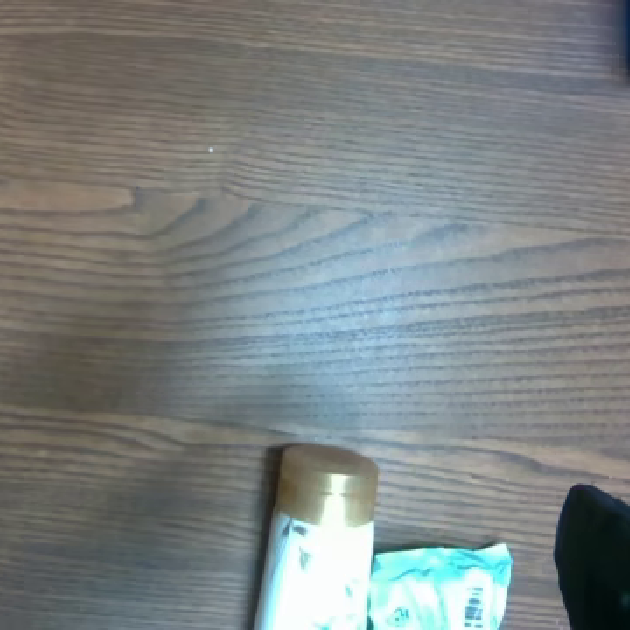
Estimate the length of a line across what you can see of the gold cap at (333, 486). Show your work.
True size ≈ 4.4 cm
Edges: (280, 480), (374, 491)
Size in pixels = √((374 - 280)² + (491 - 480)²) = 95 px
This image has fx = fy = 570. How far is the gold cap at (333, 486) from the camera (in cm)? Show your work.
Depth = focal length · true size / size in pixels = 570 · 4.4 / 95 = 26.4 cm
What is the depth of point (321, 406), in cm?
30.8
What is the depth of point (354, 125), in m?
0.32
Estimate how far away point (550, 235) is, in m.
0.32
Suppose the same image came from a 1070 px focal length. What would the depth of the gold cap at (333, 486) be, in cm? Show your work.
Depth = focal length · true size / size in pixels = 1070 · 4.4 / 95 = 49.6 cm
